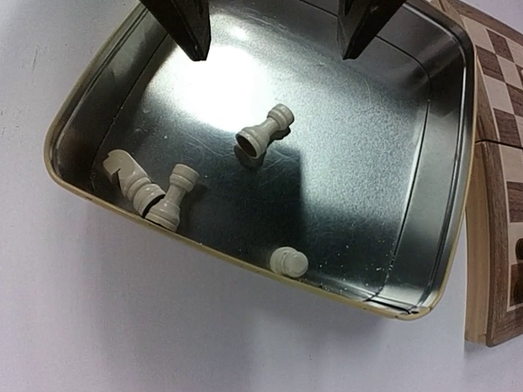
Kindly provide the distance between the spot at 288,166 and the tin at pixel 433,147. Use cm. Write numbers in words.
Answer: Nine centimetres
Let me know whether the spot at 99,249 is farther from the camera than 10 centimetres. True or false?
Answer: True
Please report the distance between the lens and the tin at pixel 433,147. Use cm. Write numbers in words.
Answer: Seventeen centimetres
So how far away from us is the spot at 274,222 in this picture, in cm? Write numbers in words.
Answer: Sixteen centimetres
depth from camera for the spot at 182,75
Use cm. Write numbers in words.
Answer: Seventeen centimetres
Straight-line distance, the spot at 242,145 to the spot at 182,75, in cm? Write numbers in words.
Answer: Six centimetres
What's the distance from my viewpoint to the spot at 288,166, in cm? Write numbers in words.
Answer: Seventeen centimetres
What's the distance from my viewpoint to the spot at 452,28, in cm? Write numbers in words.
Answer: Fifteen centimetres
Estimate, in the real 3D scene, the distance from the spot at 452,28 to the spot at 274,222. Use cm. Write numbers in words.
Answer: Seventeen centimetres
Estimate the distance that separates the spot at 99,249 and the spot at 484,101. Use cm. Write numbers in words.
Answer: Twenty-seven centimetres
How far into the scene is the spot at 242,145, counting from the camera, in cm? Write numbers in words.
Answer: Sixteen centimetres
